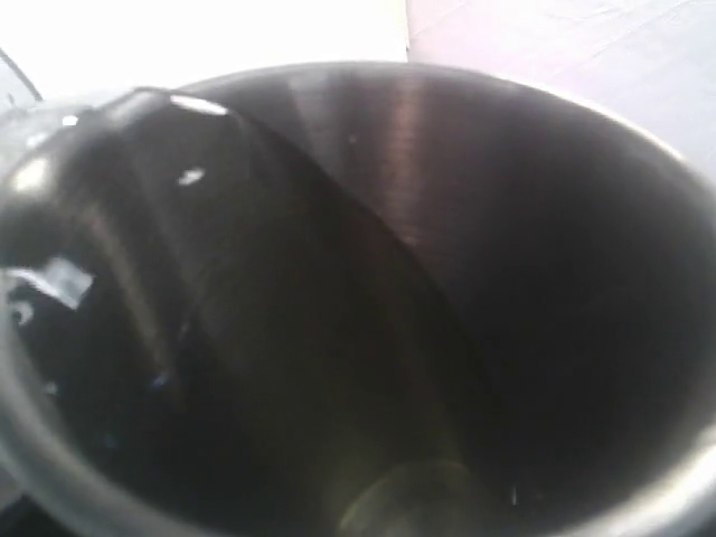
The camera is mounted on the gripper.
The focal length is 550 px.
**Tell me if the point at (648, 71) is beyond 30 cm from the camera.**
Yep.

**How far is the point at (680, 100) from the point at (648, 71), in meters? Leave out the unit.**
0.064

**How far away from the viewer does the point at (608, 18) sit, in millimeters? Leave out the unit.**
759

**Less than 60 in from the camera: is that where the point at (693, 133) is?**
Yep.

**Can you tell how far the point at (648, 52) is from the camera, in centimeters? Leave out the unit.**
69.8

